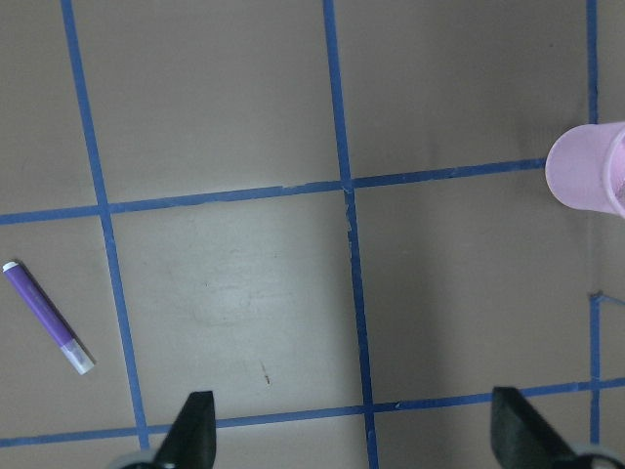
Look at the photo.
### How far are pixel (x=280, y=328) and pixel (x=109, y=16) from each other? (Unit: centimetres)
around 34 centimetres

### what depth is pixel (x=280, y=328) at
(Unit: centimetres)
around 47 centimetres

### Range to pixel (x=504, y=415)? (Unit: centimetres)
around 13 centimetres

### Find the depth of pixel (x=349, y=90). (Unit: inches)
around 17 inches

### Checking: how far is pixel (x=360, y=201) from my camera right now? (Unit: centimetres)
around 45 centimetres

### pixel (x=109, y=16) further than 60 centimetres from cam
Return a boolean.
false

